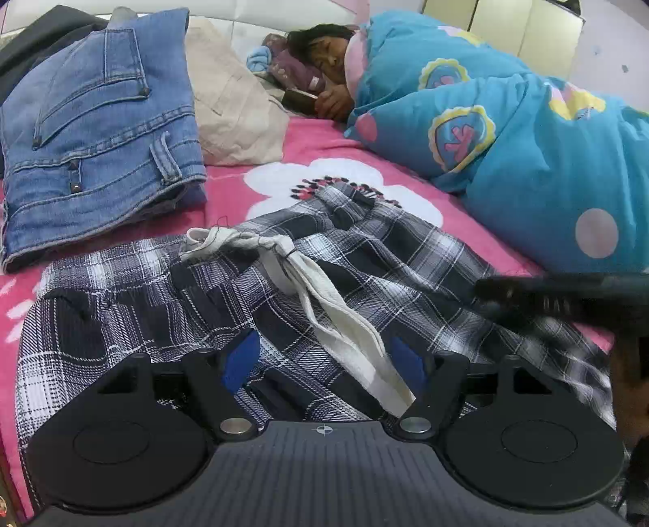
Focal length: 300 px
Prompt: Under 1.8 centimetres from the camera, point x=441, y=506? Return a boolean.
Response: False

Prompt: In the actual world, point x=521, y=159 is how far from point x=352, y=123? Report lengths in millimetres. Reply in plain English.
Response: As the crow flies, point x=521, y=159 to point x=352, y=123 is 346 millimetres.

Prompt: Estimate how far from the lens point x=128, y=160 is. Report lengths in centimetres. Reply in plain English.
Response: From the lens, point x=128, y=160 is about 17.7 centimetres away.

